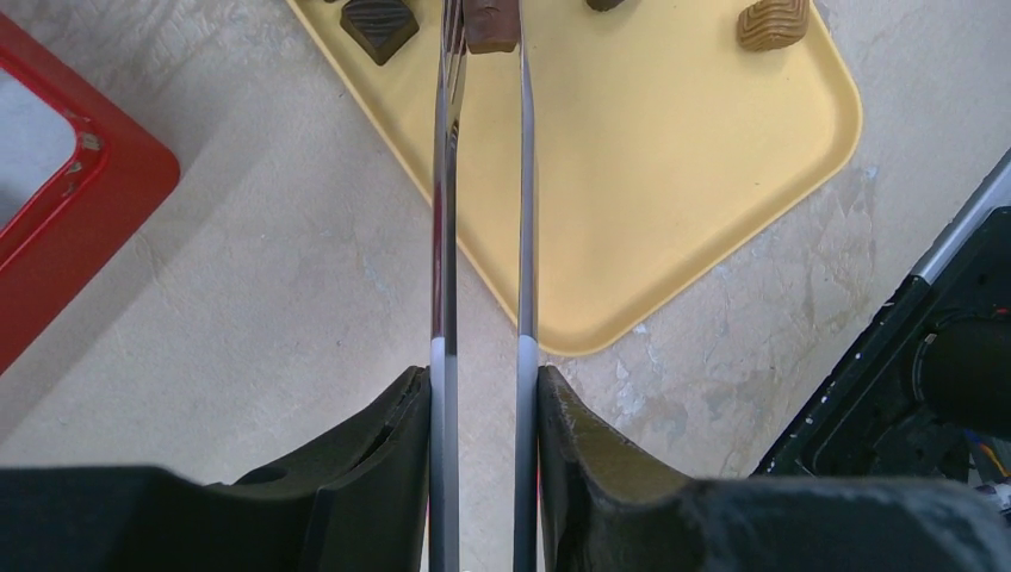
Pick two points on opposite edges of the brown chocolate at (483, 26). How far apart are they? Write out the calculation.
Actual size ~ 1.9 cm
Edge pixels: (463, 27), (518, 25)
Size in the image = sqrt((518 - 463)**2 + (27 - 25)**2) = 55 px
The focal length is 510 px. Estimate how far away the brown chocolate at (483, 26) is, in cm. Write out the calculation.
Distance from the camera = focal length * actual size / size in the image = 510 * 1.9 / 55 = 17.6 cm
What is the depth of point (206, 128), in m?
0.23
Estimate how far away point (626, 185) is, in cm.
26.4
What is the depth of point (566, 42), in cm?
25.2
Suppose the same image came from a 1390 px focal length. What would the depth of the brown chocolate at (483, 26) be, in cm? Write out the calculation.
Distance from the camera = focal length * actual size / size in the image = 1390 * 1.9 / 55 = 48.0 cm
